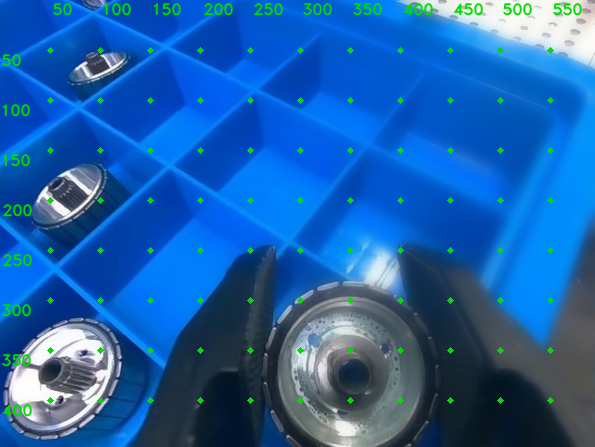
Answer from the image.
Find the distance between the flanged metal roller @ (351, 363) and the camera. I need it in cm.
8.4

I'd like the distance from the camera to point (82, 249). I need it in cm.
12.4

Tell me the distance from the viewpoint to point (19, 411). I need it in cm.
10.6

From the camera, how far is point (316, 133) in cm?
15.5

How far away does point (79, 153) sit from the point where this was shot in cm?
16.5

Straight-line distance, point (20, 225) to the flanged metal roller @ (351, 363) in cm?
14.9

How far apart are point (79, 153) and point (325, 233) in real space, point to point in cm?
11.8

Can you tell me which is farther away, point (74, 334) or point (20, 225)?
point (20, 225)

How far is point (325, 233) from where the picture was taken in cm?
15.1

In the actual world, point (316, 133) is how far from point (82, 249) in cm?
10.0

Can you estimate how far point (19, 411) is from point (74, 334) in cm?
2.5

